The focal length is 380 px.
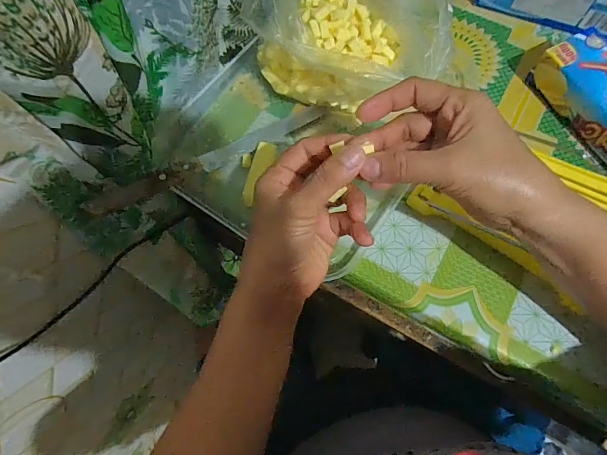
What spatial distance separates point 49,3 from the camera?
17.7 centimetres

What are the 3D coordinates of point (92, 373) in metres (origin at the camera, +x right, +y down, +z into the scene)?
(-0.261, 0.182, 0.495)

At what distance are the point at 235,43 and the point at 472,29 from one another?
28.4 centimetres

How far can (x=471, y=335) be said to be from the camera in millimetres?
327

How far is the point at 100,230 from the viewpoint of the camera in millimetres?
377

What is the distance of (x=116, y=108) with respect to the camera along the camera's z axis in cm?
24.8

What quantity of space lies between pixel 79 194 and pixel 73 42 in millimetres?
168

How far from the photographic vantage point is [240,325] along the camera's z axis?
0.274m

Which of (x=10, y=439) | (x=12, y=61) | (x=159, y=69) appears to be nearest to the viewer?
(x=12, y=61)

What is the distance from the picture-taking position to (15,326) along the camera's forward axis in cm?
34.9

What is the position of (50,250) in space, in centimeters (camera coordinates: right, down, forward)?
(-21.7, 2.0, 34.3)

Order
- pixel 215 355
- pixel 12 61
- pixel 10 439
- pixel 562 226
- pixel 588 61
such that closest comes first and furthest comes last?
pixel 12 61 < pixel 562 226 < pixel 215 355 < pixel 588 61 < pixel 10 439

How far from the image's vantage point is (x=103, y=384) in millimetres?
531

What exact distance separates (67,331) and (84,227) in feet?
0.428

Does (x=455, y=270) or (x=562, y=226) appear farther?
(x=455, y=270)

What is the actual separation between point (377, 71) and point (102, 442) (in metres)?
0.660

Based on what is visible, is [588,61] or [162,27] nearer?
[162,27]

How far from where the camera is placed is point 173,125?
0.406 metres

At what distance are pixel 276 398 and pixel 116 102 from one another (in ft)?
0.813

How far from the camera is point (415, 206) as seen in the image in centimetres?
36.9

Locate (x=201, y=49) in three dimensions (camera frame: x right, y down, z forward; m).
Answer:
(-0.087, -0.155, 0.332)

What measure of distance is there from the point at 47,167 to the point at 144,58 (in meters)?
0.112

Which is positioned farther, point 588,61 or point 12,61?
point 588,61
